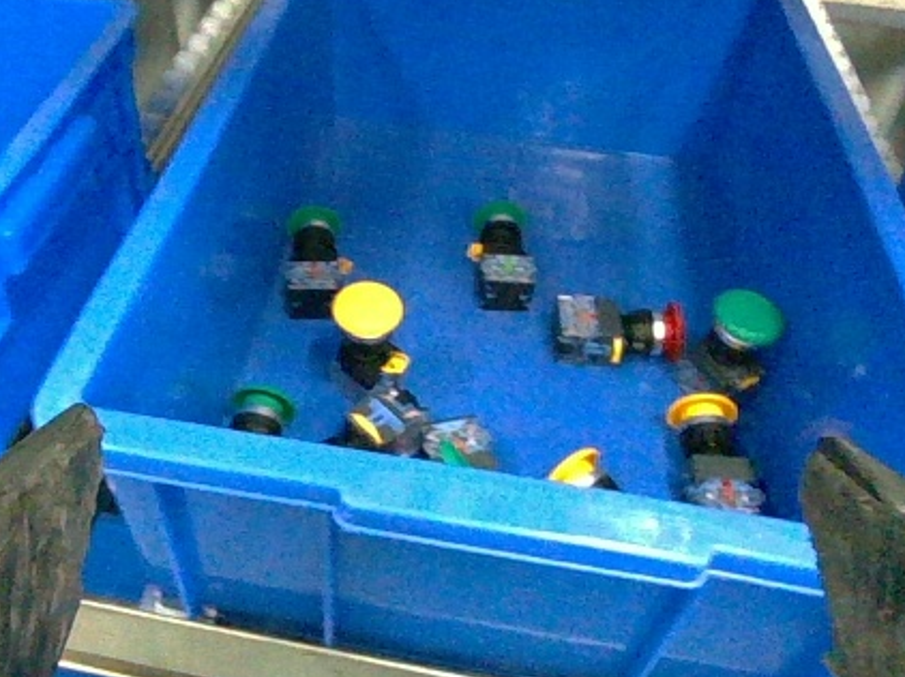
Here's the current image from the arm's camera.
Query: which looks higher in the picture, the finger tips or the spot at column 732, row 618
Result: the finger tips
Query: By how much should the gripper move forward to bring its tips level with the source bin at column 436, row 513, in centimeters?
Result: about 12.4 centimeters
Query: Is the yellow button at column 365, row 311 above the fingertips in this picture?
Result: yes
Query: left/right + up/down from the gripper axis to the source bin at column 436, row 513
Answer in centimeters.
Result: right 1.3 centimeters, then down 14.4 centimeters
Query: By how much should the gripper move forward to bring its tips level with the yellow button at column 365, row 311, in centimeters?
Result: about 35.5 centimeters
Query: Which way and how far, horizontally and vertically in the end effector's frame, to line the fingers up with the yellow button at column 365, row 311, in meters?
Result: left 0.011 meters, then down 0.219 meters
